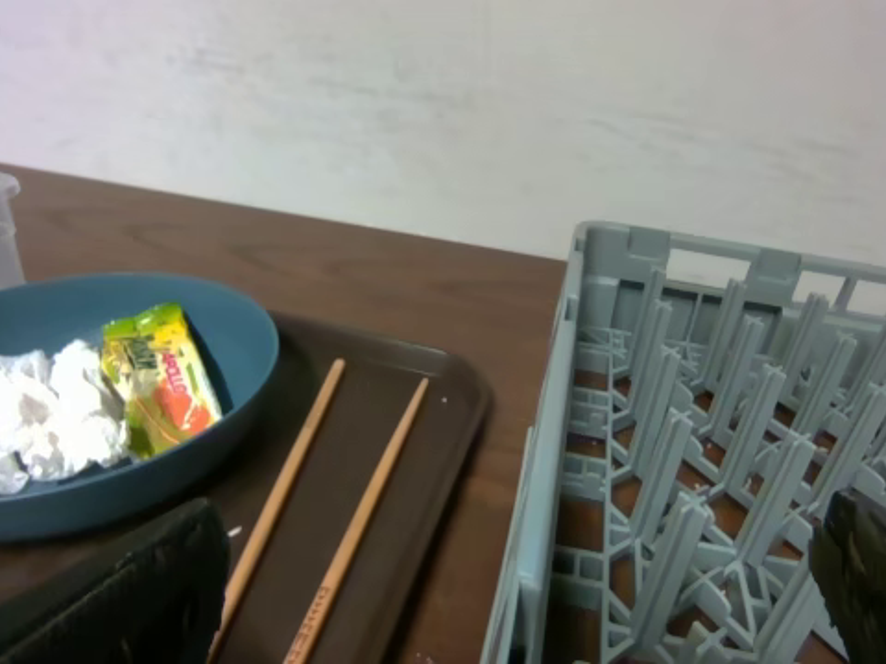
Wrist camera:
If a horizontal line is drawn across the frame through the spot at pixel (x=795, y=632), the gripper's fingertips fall above it.
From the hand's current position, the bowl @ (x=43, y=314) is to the left.
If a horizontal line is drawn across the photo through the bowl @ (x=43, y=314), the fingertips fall below it.
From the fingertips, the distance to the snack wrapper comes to 33 cm.
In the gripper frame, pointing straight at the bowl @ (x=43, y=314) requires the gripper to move down.
